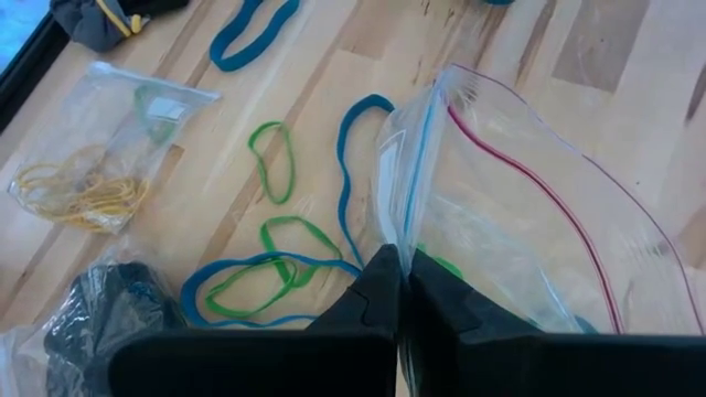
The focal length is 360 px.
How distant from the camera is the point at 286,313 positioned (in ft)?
0.845

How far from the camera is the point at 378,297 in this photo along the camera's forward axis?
71 mm

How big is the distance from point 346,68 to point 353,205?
12.5 cm

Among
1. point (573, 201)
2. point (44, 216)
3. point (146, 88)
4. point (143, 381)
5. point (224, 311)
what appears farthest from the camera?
point (146, 88)

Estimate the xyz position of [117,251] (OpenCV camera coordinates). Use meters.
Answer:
(-0.202, 0.043, 0.299)

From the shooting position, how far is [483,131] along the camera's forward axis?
26.5cm

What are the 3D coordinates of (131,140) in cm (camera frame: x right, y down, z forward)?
(-21.5, -5.8, 33.9)

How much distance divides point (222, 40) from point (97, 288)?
0.799 feet

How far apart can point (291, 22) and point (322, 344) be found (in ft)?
1.184

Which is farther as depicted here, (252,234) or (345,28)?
(345,28)

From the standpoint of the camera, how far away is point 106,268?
25.4 centimetres

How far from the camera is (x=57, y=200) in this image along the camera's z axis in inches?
12.13

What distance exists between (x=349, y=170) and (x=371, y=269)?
0.200 meters

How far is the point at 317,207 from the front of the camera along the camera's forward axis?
277 mm

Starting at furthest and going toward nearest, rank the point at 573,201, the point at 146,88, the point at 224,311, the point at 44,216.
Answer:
the point at 146,88 > the point at 44,216 > the point at 224,311 > the point at 573,201

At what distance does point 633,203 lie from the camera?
9.06 inches

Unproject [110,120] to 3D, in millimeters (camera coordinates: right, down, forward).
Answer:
(-245, -81, 353)

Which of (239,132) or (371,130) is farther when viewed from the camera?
(239,132)

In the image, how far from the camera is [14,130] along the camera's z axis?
381 millimetres

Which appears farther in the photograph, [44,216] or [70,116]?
[70,116]

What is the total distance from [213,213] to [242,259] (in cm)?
5.0

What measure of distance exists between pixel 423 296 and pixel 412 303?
0.010 metres

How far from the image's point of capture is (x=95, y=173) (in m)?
0.336
